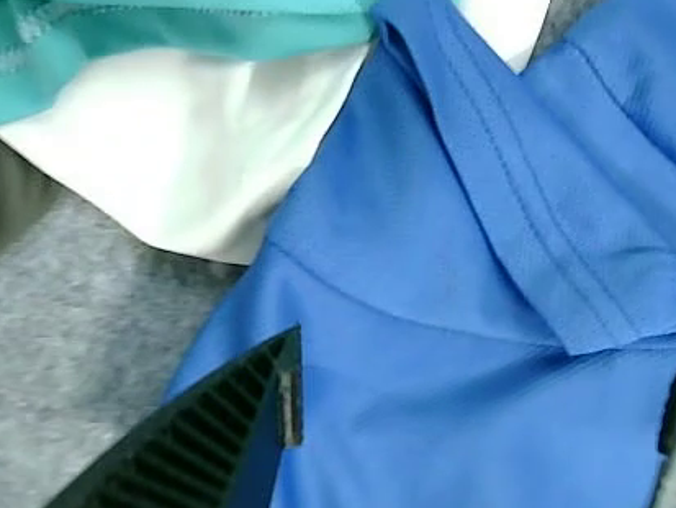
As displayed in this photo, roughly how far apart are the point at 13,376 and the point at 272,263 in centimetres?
7.8

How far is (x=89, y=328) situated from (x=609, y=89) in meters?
0.15

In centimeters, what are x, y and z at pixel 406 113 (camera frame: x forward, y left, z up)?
(17.9, -1.7, 3.4)

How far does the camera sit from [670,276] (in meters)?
0.19

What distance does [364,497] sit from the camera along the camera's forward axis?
0.20 m

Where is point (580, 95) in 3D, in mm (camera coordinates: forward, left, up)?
(185, -60, 39)

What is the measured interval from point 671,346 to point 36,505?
17.5 cm

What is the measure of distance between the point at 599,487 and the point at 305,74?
5.35 inches

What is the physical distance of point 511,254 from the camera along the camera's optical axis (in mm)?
186

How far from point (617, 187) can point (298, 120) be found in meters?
0.08

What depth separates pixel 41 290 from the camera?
0.19 meters

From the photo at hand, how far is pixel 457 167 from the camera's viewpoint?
18.0 centimetres

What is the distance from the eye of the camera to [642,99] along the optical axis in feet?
0.61

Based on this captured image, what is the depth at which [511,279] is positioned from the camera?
0.616ft

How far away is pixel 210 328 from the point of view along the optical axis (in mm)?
186

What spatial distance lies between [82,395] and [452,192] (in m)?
0.11

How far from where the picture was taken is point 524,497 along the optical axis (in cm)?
20.5

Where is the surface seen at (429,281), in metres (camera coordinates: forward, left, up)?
(0.185, -0.023, -0.007)
